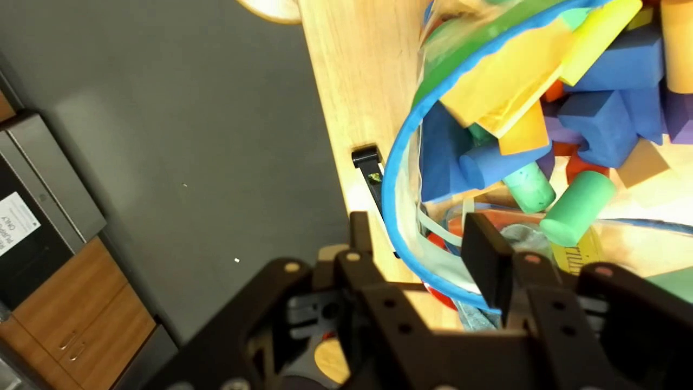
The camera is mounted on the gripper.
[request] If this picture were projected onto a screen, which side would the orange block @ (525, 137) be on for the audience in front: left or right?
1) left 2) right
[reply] 2
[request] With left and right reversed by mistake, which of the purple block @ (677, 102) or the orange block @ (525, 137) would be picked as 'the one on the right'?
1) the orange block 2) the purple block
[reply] 1
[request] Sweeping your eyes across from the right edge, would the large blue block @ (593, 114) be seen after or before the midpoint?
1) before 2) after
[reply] 1
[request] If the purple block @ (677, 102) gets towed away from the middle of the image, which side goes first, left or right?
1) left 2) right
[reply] 2
